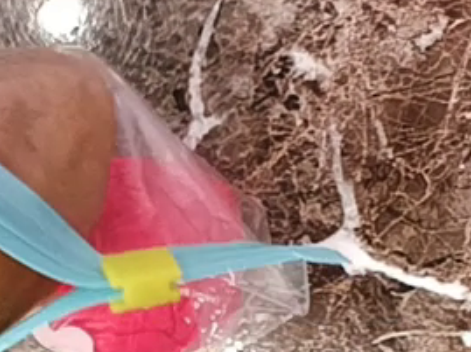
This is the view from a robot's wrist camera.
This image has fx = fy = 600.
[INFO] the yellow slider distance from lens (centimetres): 12
